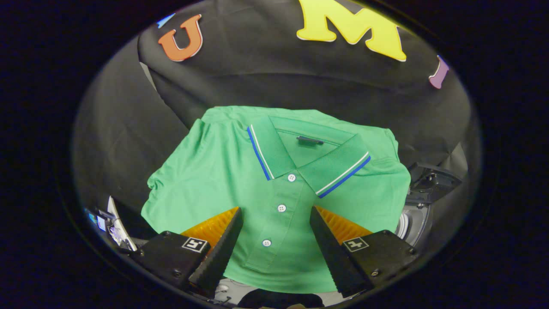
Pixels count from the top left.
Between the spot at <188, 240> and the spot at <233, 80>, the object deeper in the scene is the spot at <233, 80>.
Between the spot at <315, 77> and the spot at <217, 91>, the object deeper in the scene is the spot at <217, 91>.
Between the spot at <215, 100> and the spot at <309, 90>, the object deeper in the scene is the spot at <215, 100>.
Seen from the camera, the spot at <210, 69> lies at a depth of 47.4 cm.
